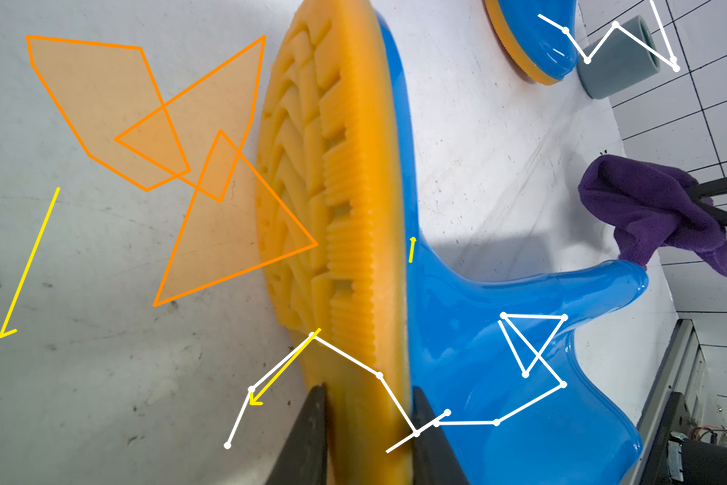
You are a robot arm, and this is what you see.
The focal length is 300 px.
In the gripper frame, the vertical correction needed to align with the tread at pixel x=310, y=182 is 6.4 cm up.
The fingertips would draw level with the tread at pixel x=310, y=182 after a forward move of 0.9 cm.
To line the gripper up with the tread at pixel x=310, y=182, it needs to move 1.1 cm left.
